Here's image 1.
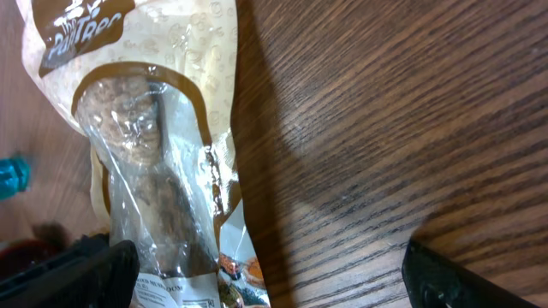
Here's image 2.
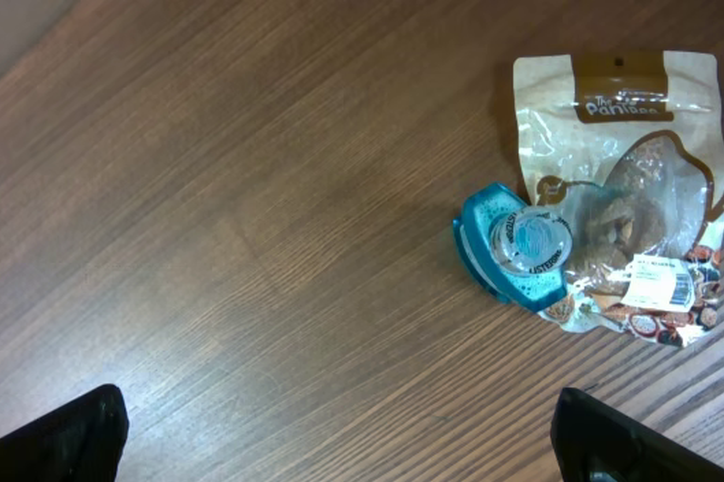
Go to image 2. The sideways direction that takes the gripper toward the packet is right.
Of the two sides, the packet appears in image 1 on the left.
